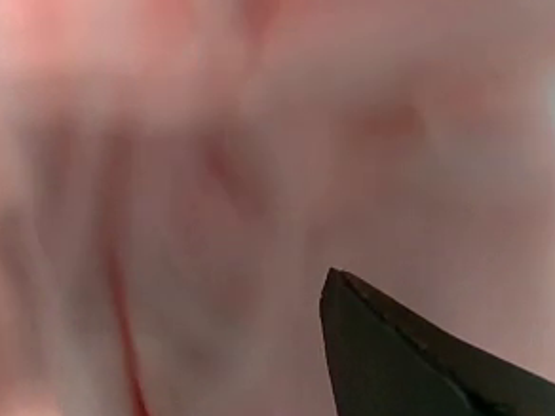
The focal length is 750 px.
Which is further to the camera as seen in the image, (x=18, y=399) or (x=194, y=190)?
(x=18, y=399)

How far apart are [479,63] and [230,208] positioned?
0.192ft

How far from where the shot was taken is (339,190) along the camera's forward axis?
0.541 ft

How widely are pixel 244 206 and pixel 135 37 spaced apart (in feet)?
0.144

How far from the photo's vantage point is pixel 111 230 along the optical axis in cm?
17.0

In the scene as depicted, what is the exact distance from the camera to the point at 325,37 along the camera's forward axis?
0.151m

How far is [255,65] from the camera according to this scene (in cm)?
15.4

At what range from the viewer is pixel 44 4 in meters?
0.149

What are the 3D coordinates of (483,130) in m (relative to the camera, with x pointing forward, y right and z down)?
(0.159, 0.041, -0.016)

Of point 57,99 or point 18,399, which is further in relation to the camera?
point 18,399

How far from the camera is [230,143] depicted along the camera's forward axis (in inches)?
6.33

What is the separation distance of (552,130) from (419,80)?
0.028 m

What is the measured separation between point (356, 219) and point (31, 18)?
0.269 ft

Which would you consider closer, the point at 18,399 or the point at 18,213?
the point at 18,213

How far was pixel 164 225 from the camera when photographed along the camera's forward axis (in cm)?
16.9

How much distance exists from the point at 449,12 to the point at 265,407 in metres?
0.103

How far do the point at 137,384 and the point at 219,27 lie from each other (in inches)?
3.65

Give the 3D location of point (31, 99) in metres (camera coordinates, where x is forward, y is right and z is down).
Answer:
(0.157, -0.054, -0.024)

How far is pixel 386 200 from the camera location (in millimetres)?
165

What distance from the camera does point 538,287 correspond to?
0.173 meters

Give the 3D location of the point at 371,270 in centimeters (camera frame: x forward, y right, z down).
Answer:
(17.2, 2.0, 1.4)
